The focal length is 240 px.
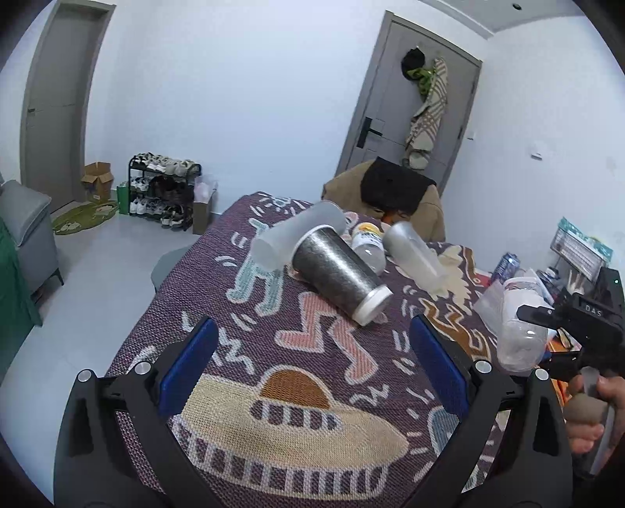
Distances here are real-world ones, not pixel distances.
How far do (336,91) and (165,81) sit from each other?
1368 mm

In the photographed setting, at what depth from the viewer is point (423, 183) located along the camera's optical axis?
969 mm

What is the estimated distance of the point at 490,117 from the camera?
3.788 feet

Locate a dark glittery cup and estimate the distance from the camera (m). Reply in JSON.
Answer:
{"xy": [340, 274], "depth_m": 0.309}

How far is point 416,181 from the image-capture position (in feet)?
3.228

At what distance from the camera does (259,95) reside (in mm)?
1431

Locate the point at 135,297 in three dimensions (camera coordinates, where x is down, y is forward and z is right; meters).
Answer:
(0.264, 1.077, -1.005)

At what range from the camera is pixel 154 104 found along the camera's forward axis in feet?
4.506

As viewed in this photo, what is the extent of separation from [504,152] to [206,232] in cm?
162.9

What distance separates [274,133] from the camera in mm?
1578

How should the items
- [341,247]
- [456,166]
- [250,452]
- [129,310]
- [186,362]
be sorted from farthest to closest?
[456,166] > [129,310] > [341,247] > [250,452] > [186,362]

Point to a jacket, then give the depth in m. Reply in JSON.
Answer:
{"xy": [391, 190], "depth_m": 1.013}

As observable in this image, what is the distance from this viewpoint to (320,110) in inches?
58.78

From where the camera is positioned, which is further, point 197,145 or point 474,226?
point 197,145

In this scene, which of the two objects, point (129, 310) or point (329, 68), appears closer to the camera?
point (129, 310)

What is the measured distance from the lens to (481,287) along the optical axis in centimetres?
52.8

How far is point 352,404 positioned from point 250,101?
5.952ft

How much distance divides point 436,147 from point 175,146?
2.061m

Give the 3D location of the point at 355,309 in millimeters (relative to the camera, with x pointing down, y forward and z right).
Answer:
(73, 291, 54)

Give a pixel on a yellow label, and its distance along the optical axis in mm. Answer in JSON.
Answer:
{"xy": [368, 242], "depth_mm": 415}
